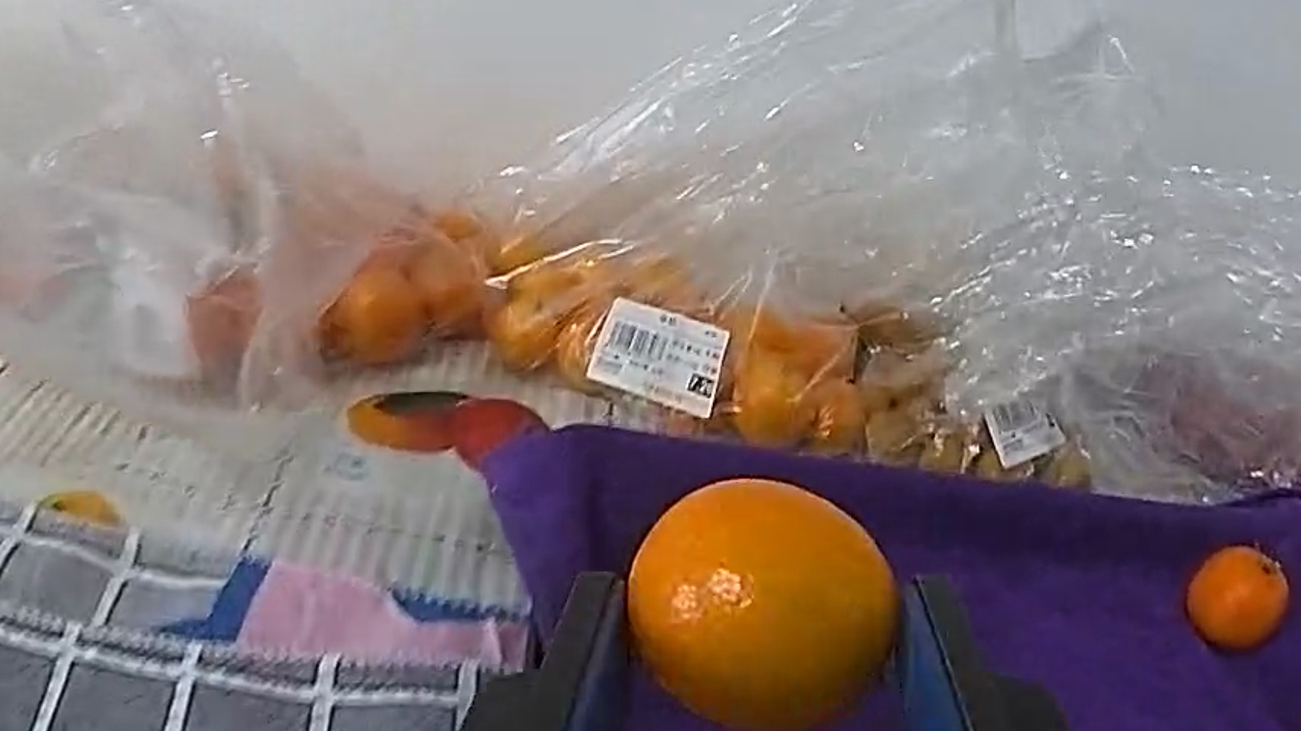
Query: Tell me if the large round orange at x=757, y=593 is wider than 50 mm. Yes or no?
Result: no
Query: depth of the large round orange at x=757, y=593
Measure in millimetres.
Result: Somewhere near 105 mm.
